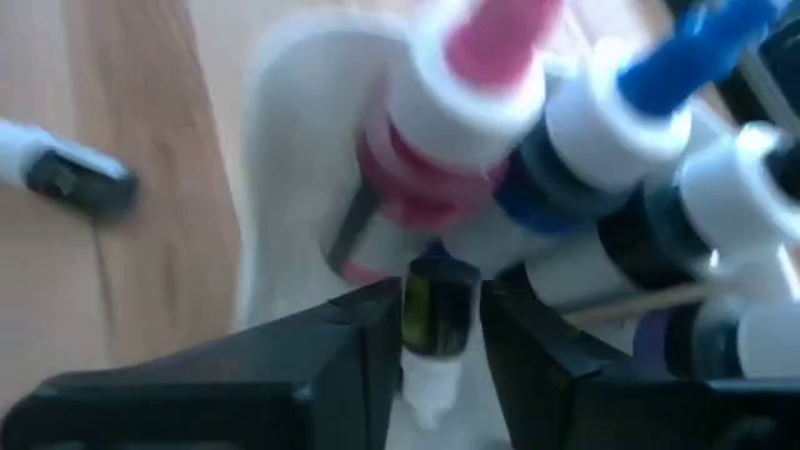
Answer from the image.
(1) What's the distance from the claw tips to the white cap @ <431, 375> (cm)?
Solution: 2.8
